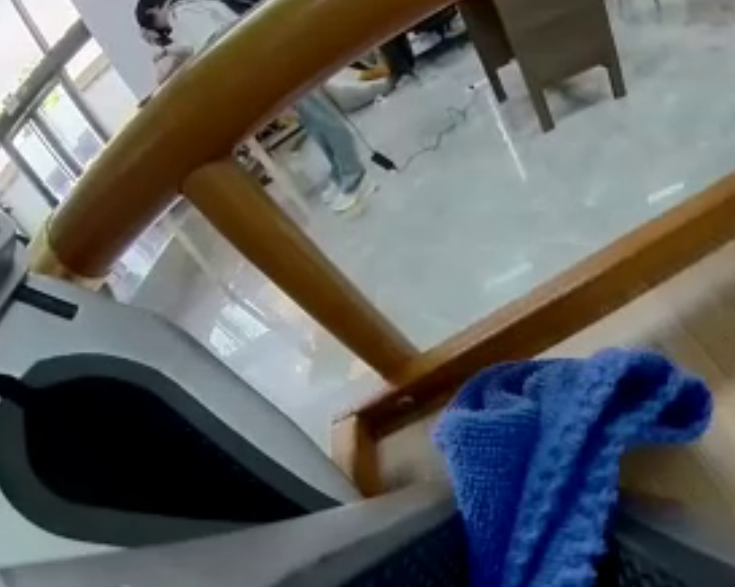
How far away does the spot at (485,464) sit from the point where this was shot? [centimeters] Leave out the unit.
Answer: 8.3
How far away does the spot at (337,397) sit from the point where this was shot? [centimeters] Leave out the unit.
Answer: 132.5
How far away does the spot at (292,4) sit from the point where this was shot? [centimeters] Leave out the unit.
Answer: 9.8
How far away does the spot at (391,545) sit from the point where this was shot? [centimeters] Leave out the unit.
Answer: 7.2
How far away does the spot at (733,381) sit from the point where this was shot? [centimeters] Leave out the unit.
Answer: 8.4
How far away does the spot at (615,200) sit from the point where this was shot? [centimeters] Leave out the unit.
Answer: 111.2
